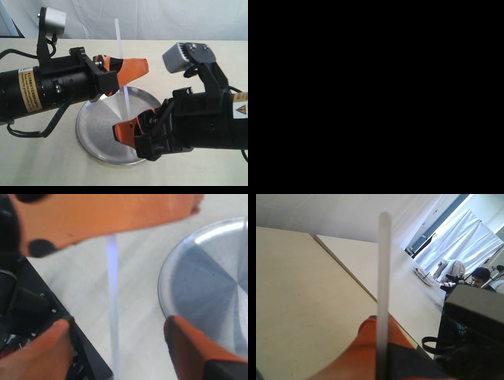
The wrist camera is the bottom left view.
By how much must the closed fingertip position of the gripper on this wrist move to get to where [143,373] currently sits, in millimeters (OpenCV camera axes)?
(34, 127, 202)

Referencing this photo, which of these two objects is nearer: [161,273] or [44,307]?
[161,273]

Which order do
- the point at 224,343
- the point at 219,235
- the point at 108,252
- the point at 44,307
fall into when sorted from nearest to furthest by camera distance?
the point at 224,343, the point at 219,235, the point at 44,307, the point at 108,252

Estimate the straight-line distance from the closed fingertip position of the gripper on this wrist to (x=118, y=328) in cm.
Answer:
27.0

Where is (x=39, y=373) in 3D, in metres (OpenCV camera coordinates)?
(-0.030, 0.034, 0.069)

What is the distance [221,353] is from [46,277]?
0.557 meters

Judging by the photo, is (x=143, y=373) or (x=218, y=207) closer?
(x=143, y=373)

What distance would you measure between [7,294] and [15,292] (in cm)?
1.7

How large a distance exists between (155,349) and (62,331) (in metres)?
0.269

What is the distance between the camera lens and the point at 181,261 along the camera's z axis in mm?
376

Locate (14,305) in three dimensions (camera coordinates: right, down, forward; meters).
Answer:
(-0.215, 0.053, 0.383)

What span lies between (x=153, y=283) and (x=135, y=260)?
8.1cm

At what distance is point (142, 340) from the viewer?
1.142 ft

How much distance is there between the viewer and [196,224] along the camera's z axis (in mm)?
410

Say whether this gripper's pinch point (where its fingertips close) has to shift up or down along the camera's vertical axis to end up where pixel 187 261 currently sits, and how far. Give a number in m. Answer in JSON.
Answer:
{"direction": "up", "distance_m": 0.066}

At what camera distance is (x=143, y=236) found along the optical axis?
464 millimetres

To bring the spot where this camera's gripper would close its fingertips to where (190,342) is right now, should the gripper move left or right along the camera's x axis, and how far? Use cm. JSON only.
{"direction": "right", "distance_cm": 3.1}

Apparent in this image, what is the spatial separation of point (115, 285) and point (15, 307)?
206 mm

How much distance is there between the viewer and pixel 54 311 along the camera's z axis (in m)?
0.452

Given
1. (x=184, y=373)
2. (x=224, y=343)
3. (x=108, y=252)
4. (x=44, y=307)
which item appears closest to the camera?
(x=184, y=373)

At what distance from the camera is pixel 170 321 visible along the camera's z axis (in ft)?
0.375

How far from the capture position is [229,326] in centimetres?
29.5

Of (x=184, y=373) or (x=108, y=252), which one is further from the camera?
(x=108, y=252)

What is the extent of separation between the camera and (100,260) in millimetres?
492

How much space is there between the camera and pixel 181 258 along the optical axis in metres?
0.378

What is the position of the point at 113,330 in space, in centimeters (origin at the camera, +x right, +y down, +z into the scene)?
(-2.1, 10.4, 38.4)

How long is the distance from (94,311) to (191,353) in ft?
1.168
